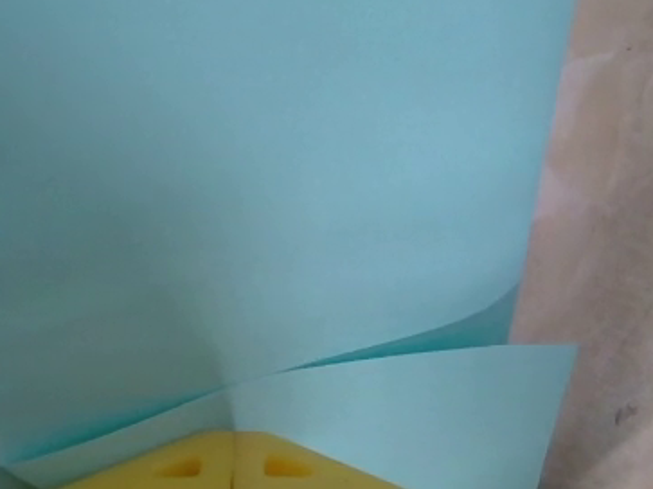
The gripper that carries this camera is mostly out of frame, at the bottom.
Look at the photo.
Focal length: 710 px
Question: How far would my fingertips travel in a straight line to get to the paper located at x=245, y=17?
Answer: Around 57 millimeters

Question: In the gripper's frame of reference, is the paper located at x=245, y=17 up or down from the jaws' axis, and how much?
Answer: Up 57 millimeters

